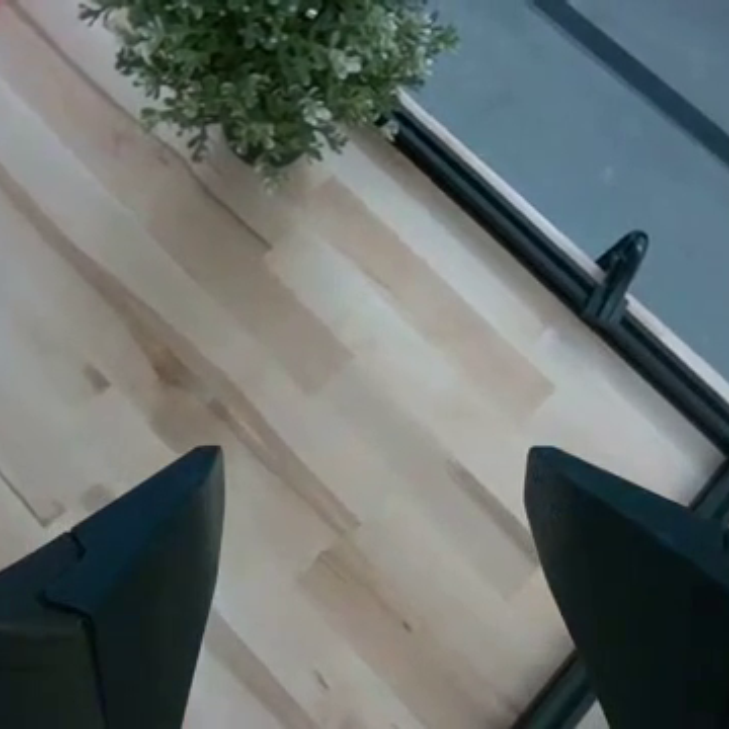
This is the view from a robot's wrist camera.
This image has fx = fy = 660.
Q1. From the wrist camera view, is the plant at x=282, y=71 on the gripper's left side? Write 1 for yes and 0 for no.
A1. 1

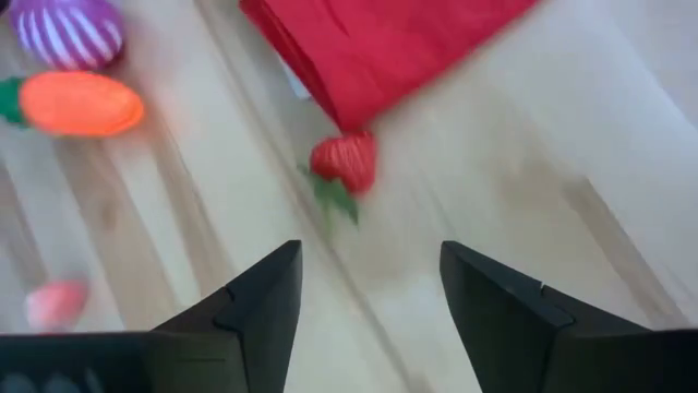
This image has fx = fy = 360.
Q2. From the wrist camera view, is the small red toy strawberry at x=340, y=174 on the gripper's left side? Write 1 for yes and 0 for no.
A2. 1

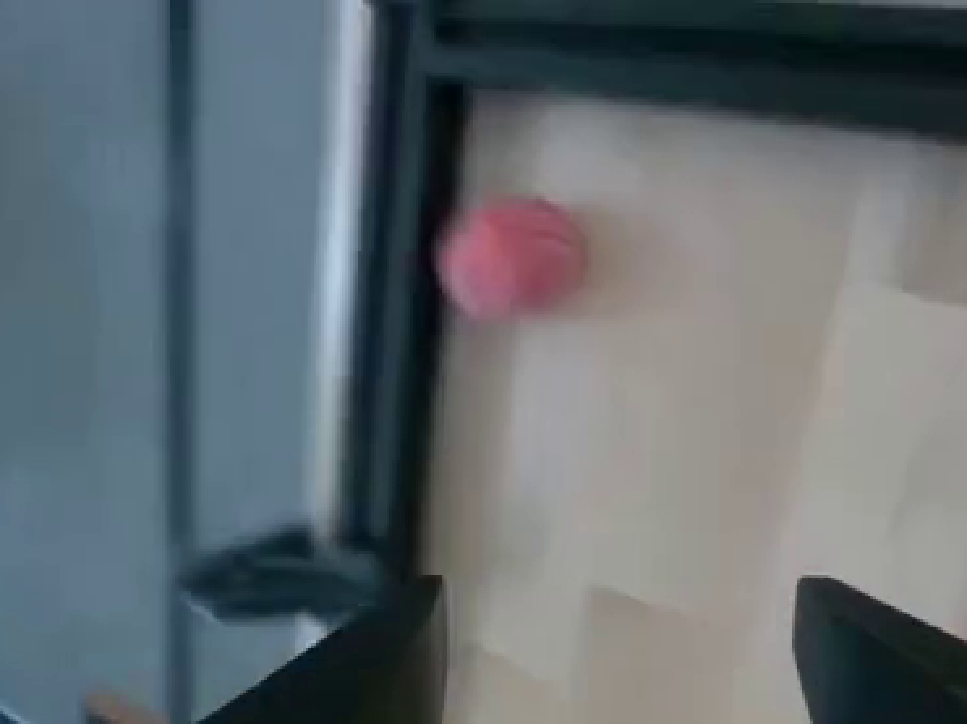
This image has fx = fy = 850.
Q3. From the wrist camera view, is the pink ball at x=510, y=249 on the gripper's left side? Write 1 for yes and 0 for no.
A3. 1

